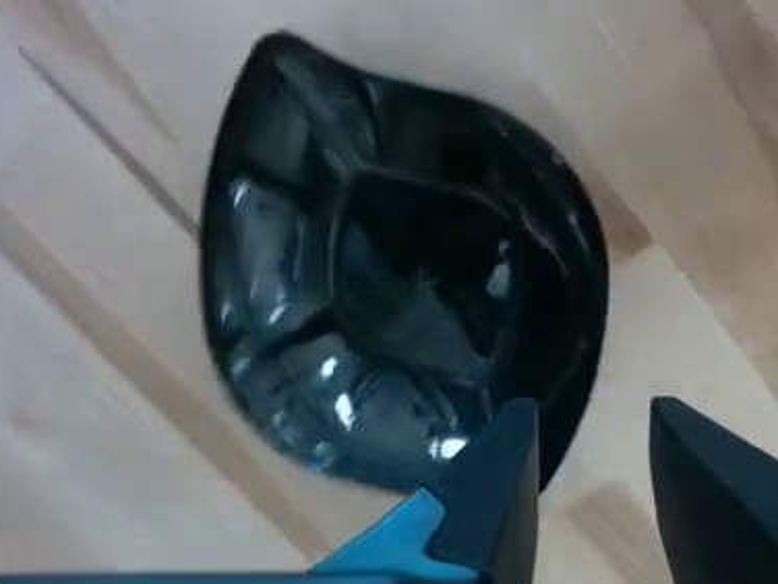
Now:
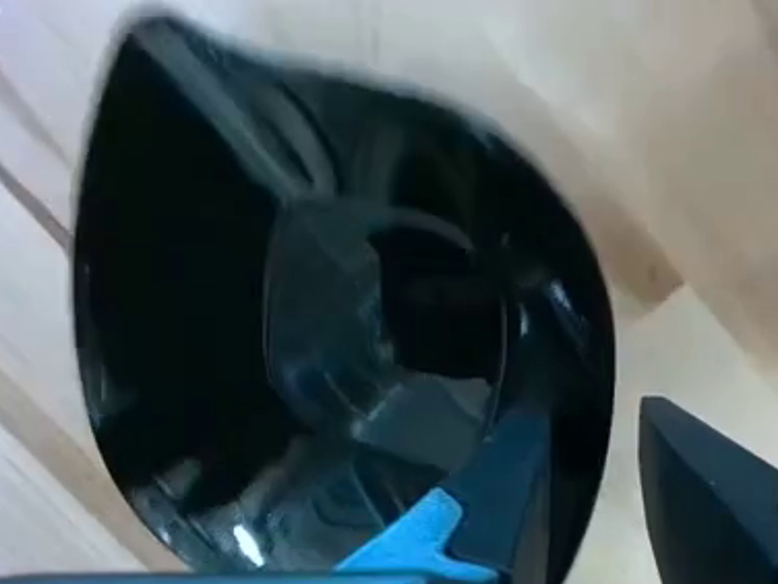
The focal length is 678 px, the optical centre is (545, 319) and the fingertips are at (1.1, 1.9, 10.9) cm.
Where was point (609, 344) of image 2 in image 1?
[604, 284]
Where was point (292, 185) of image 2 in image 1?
[360, 158]
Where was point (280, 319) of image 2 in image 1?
[342, 259]
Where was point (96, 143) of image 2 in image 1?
[224, 129]
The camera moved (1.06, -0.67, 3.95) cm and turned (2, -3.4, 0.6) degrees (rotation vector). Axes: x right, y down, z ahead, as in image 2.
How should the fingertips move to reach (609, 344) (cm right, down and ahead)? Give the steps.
Same point in image 1: (604, 284)
Lens distortion: small
Without the rotation = (604, 284) rotated by (-2, 3.4, -0.6) degrees = (644, 307)
Disparity in y = 307 − 344 = -37 px
Pixels from centre = 307 − 319 = -12 px
Depth = (focal length × move down − pixels from centre × move ahead) ÷ disparity = (678 × (-0.67) − (-12) × 3.95) ÷ (-37) = (-454.26 − (-47.4)) ÷ (-37) = -406.86 ÷ (-37) = 11.0 cm
Right of the camera = (x − centre x) × depth ÷ focal length = (609 − 545) × 11.0 ÷ 678 = 1.0 cm
Down from the camera = (y − centre y) × depth ÷ focal length = (344 − 319) × 11.0 ÷ 678 = 0.4 cm
Offset = (right, down, depth) − fingertips = (1.0, 0.4, 11.0) − (1.1, 1.9, 10.9) = (-0.1, -1.5, 0.1) cm
Between the fingers? maybe
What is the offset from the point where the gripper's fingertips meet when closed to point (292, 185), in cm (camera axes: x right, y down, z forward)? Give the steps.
Same point in image 1: (360, 158)
Lens distortion: small
Without the rotation = (360, 158) rotated by (-2, 3.4, -0.6) degrees = (402, 187)
Disparity in x = 402 − 292 = 110 px
Pixels from centre = 402 − 545 = -143 px
Depth = (focal length × move right − pixels from centre × move ahead) ÷ disparity = (678 × 1.06 − (-143) × 3.95) ÷ 110 = (718.68 − (-564.85)) ÷ 110 = 1283.53 ÷ 110 = 11.7 cm
Right of the camera = (x − centre x) × depth ÷ focal length = (292 − 545) × 11.7 ÷ 678 = -4.4 cm
Down from the camera = (y − centre y) × depth ÷ focal length = (185 − 319) × 11.7 ÷ 678 = -2.3 cm
Offset = (right, down, depth) − fingertips = (-4.4, -2.3, 11.7) − (1.1, 1.9, 10.9) = (-5.5, -4.2, 0.8) cm
Between the fingers? no
